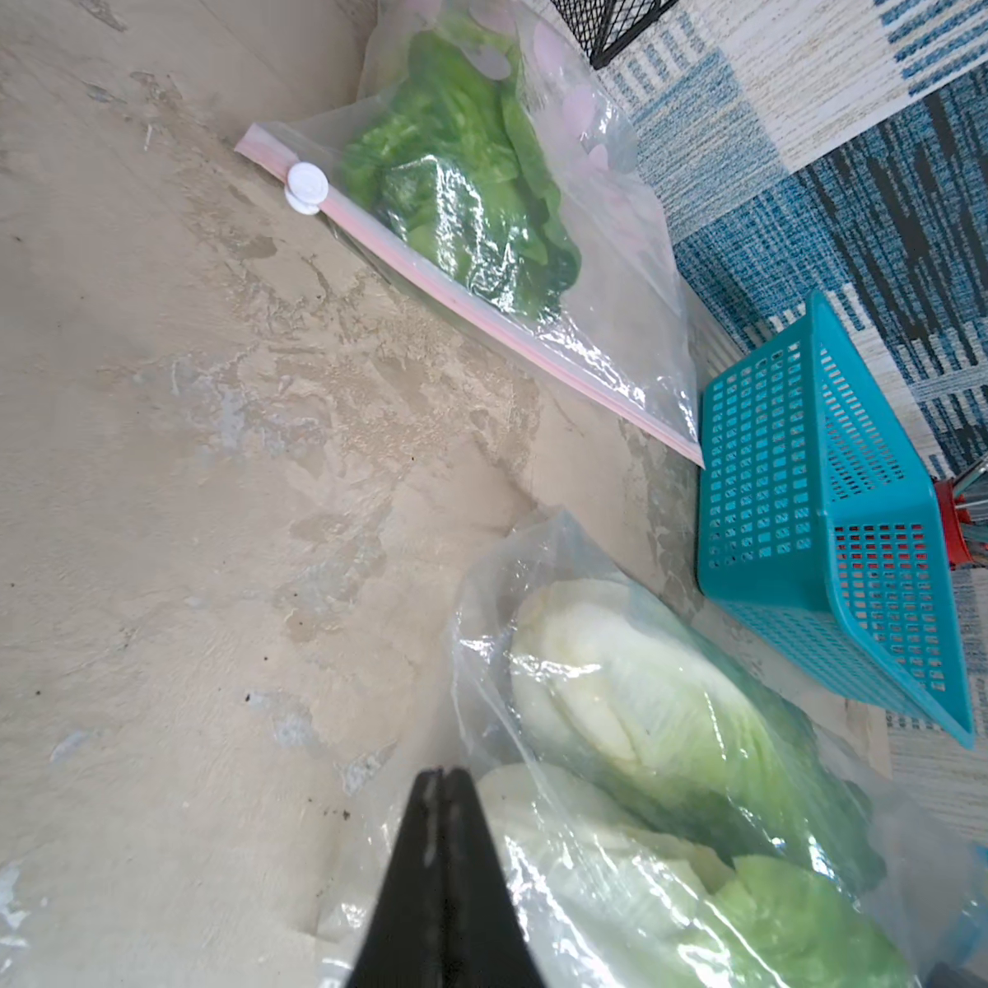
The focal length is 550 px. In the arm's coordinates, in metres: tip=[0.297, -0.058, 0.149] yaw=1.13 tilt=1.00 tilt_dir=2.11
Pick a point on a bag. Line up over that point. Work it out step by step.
Bag: pixel (491, 197)
Where the gripper would land: (196, 730)
Gap right in the image ≈ 0.068 m
Gap up in the image ≈ 0.195 m
Image right, in the arm's axes = (cos(yaw), sin(yaw)) = (cos(1.13), sin(1.13)) = (0.427, 0.904)
Image up, in the arm's axes = (-sin(yaw), cos(yaw)) = (-0.904, 0.427)
Move = gap right × image right + gap up × image up = 0.068 × (0.427, 0.904) + 0.195 × (-0.904, 0.427) = (-0.147, 0.145) m
Target = tip + move = (0.297, -0.058) + (-0.147, 0.145) = (0.150, 0.087) m
Distance to move = √((-0.147)² + 0.145²) = 0.206 m
Lined up before moving (within 0.02 m)? 0.206 ≥ 0.02, so no
